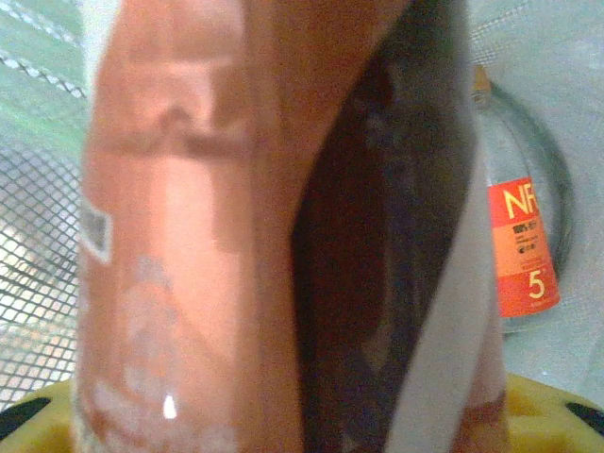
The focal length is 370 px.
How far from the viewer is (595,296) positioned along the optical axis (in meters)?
0.250

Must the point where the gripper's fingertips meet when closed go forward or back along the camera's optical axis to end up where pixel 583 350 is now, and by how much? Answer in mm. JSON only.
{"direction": "forward", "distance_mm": 161}

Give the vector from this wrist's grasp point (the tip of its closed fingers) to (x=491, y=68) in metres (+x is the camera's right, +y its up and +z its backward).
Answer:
(0.113, 0.128, -0.125)

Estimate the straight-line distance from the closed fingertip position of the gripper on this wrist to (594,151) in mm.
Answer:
211

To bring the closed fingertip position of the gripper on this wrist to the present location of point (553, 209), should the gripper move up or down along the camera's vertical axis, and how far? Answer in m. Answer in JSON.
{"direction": "up", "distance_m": 0.045}

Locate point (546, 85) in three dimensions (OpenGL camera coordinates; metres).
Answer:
(0.137, 0.079, -0.205)

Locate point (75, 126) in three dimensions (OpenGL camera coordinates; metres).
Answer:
(-0.180, 0.080, -0.295)

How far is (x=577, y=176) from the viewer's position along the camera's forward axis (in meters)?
0.228

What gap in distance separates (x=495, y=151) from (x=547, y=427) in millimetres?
187

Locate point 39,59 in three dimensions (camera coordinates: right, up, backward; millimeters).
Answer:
(-202, 129, -284)

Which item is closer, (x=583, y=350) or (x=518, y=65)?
(x=518, y=65)

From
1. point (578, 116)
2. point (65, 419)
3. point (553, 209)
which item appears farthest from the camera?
point (553, 209)

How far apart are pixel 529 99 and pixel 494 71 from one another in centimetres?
2.9

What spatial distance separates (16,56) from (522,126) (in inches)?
14.30

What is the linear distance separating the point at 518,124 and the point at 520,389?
0.695ft

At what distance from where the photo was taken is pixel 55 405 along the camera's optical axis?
0.200ft

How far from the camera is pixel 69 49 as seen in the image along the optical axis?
0.284 meters

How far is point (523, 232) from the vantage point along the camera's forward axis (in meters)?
0.203

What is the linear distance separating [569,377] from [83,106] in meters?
0.417

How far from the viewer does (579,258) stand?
0.247 meters

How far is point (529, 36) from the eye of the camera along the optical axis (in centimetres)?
17.8

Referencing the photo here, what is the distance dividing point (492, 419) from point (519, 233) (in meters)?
0.171

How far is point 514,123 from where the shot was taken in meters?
0.230

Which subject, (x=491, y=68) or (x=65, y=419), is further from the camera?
(x=491, y=68)

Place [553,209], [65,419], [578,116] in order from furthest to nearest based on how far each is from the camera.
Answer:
[553,209]
[578,116]
[65,419]

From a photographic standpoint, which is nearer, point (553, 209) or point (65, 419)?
point (65, 419)

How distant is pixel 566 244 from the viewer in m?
0.245
